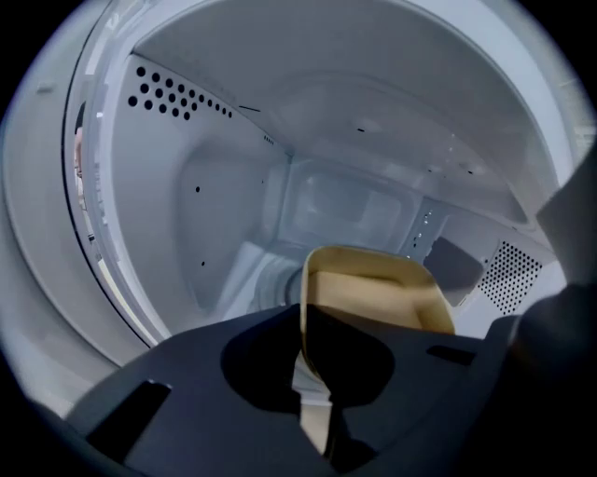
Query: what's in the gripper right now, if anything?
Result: a tan, open container
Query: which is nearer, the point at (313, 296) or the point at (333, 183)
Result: point at (313, 296)
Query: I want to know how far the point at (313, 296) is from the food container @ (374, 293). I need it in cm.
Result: 7.3
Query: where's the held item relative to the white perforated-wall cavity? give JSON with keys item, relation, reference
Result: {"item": "tan container", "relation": "in", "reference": "white cavity with perforated walls"}
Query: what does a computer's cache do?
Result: It keeps frequently used data close at hand so it can be accessed faster.
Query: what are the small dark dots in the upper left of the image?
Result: They're a cluster of round perforations in the white inner wall.
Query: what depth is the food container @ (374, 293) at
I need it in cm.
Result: 14.6
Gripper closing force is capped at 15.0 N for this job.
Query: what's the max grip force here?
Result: 15.0 N
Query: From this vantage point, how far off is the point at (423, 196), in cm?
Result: 22.3
